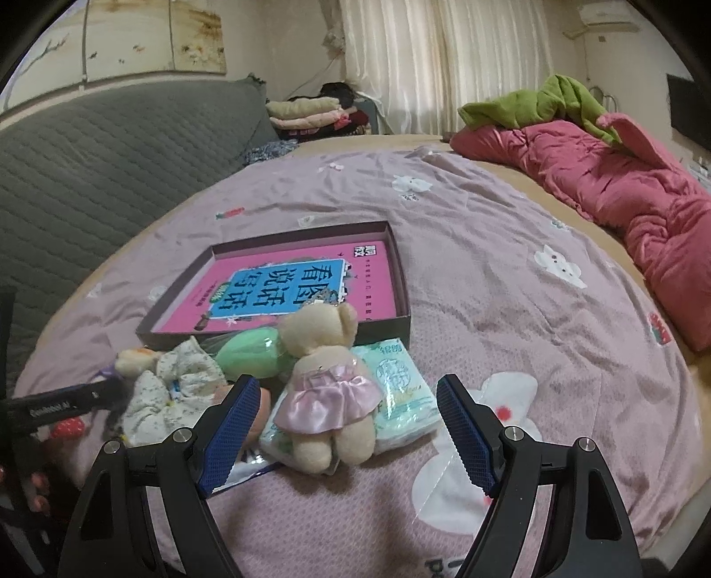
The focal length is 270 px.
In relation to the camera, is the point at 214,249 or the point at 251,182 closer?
the point at 214,249

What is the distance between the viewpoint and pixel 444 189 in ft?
1.777

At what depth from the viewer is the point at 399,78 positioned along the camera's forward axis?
1937 millimetres

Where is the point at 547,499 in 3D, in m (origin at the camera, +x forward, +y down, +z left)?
(0.114, 0.134, -0.135)

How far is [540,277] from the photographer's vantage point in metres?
0.289

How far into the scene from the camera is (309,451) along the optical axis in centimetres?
13.5

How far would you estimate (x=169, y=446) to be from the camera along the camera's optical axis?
62mm

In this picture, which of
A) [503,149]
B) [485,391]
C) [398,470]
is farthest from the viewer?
[503,149]

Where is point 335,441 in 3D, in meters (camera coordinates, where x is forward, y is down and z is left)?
(0.136, 0.074, 0.009)

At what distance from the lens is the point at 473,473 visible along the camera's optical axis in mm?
71

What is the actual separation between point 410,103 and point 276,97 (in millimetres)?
1302

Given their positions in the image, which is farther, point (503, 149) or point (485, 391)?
point (503, 149)

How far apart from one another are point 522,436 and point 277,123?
6.742ft

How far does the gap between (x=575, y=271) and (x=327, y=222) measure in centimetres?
41.2

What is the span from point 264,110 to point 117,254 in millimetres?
1446

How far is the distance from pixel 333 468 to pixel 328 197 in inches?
20.86

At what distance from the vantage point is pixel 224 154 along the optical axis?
1.069 metres

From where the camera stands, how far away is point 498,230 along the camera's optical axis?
0.381m

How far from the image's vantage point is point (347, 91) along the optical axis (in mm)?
2034

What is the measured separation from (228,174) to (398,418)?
1324 mm

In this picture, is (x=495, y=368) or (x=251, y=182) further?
(x=251, y=182)

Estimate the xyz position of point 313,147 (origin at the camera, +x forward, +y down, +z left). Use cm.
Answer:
(132.9, -86.7, 20.7)

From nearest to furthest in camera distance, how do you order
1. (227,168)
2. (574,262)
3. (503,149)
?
(574,262) < (503,149) < (227,168)
